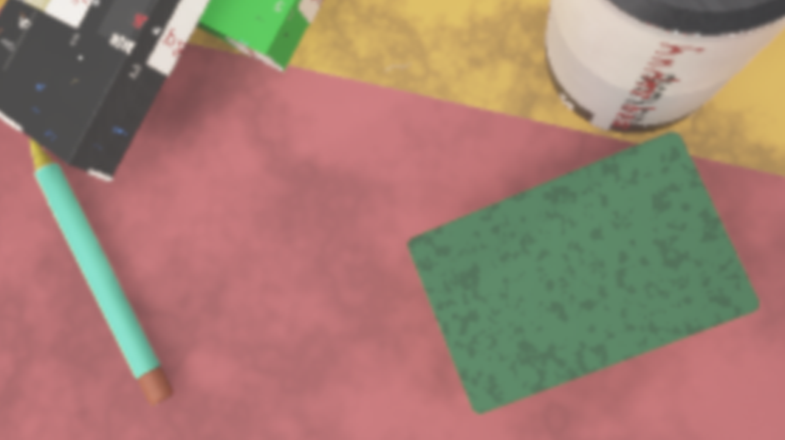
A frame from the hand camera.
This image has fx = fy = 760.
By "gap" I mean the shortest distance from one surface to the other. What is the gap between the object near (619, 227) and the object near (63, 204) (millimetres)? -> 112
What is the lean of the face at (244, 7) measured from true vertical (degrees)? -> 90
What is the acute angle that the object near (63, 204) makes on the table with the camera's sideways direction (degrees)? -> 59
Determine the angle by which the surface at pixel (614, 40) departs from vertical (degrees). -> 0
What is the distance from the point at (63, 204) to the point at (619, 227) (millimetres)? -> 219
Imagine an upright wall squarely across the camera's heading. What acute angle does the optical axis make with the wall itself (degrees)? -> 10
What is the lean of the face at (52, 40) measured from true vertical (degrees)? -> 67
